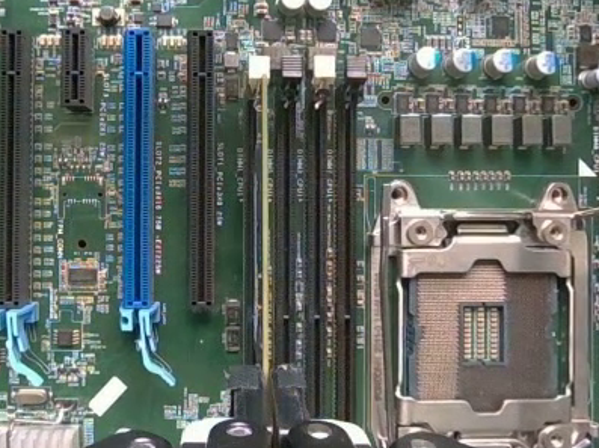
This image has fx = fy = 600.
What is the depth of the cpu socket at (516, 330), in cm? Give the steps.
Actual size ≈ 7.2 cm
Endpoints: (382, 330), (589, 330)
Size in the image = 589 - 382 = 207 px
Depth = focal length × actual size / size in the image = 600 × 7.2 / 207 = 20.9 cm
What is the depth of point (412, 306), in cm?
19.9
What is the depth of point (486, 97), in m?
0.204
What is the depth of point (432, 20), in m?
0.205
